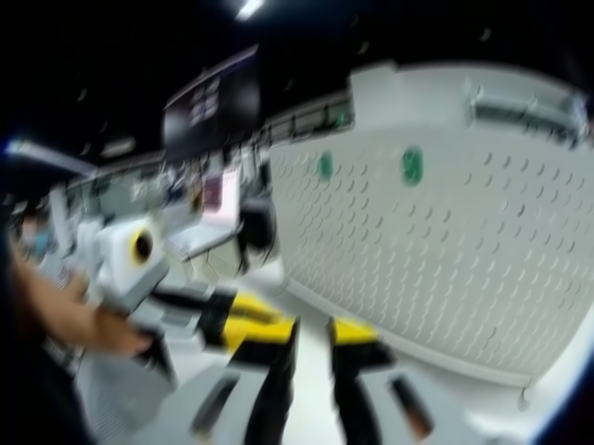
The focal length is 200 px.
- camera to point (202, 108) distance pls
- 57.1cm
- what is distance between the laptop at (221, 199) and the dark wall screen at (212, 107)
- 38.8cm
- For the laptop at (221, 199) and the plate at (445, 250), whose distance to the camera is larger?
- the laptop
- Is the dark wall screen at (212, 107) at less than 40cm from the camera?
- no
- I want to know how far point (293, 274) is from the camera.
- 50.8cm
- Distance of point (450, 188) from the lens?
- 19.0cm
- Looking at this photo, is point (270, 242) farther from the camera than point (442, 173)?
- yes
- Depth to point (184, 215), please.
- 366.5cm
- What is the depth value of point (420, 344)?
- 26.4cm
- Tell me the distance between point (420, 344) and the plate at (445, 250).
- 18.7cm
